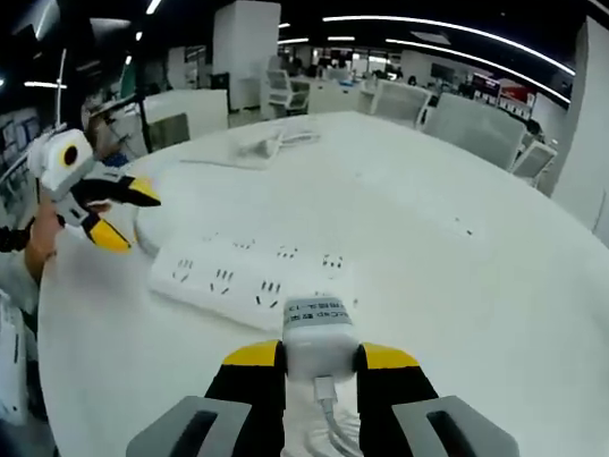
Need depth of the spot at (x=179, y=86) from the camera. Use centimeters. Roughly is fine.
About 405 cm.

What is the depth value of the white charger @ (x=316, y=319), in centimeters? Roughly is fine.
About 11 cm.

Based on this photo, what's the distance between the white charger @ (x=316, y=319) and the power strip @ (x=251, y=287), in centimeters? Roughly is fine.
About 9 cm.

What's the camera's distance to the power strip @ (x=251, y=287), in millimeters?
About 192 mm.

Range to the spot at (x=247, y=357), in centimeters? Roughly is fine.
About 8 cm.

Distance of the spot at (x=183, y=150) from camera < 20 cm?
No.

